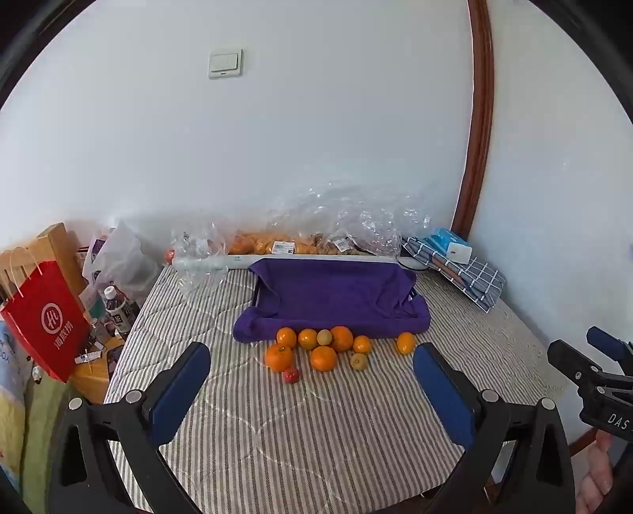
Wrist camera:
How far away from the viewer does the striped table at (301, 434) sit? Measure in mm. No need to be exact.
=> About 260 mm from the camera.
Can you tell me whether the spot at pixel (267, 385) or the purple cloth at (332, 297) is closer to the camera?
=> The spot at pixel (267, 385) is closer to the camera.
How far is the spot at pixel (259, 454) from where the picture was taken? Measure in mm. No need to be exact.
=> Roughly 230 mm from the viewpoint.
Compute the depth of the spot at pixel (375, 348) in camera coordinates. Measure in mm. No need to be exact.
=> 395 mm, roughly.
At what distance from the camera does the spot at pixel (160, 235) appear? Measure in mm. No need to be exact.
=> About 640 mm from the camera.
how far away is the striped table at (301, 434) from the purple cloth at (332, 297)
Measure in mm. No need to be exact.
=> Close to 292 mm.
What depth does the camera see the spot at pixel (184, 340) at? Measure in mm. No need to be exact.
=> The camera is 375 mm from the spot at pixel (184, 340).
